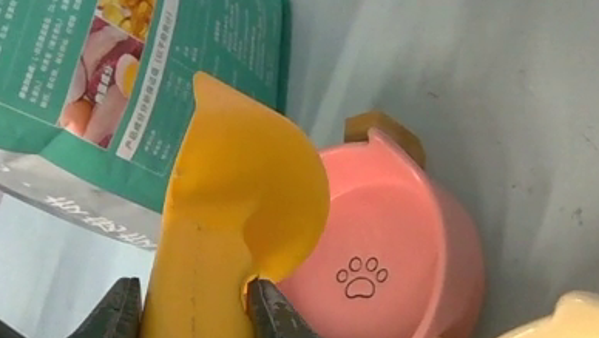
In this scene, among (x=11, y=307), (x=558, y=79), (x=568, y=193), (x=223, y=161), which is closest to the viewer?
(x=223, y=161)

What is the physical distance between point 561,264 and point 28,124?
246 millimetres

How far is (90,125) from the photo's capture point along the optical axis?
0.319m

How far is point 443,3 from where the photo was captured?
404 millimetres

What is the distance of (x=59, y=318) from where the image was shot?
569mm

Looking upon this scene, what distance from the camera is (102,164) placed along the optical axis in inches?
13.05

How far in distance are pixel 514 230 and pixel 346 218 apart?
0.082 meters

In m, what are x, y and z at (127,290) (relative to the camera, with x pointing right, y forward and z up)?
(-0.034, 0.128, -0.024)

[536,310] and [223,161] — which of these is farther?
[536,310]

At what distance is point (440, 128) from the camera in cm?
37.3

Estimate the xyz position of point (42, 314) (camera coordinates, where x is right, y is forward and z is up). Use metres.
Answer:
(-0.243, 0.593, -0.137)

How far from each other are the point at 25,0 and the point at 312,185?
191mm

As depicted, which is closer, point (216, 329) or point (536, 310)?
point (216, 329)

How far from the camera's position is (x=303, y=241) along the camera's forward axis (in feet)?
0.613

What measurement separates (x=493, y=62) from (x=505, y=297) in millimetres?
125

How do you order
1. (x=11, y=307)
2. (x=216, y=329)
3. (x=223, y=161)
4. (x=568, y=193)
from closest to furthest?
(x=216, y=329) → (x=223, y=161) → (x=568, y=193) → (x=11, y=307)

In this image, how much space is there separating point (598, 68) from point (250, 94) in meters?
0.187

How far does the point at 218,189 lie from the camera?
165 millimetres

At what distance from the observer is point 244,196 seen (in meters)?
0.169

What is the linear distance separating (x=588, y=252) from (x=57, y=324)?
1.452 ft

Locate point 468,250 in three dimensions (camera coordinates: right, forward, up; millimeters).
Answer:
(71, 298, -36)

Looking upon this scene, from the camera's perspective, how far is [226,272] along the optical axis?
0.443ft

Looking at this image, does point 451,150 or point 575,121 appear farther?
point 451,150
